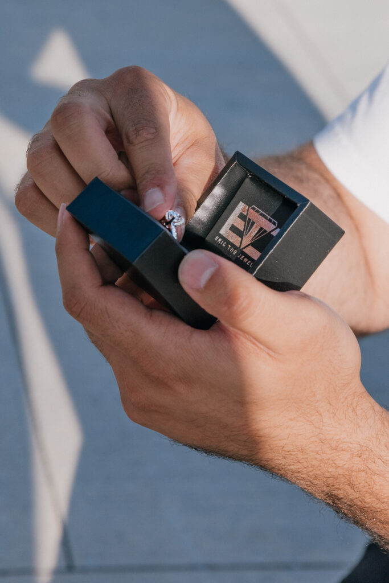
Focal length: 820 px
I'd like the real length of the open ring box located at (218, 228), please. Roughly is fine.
4 inches
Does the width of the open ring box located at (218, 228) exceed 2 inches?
Yes
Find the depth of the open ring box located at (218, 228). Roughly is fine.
14 inches
